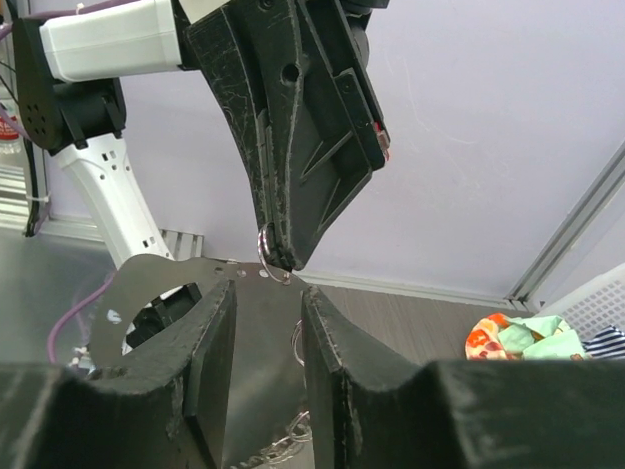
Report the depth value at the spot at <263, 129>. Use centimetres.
around 18.5 cm

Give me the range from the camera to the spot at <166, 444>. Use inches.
around 2.3 in

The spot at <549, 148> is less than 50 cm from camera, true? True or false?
false

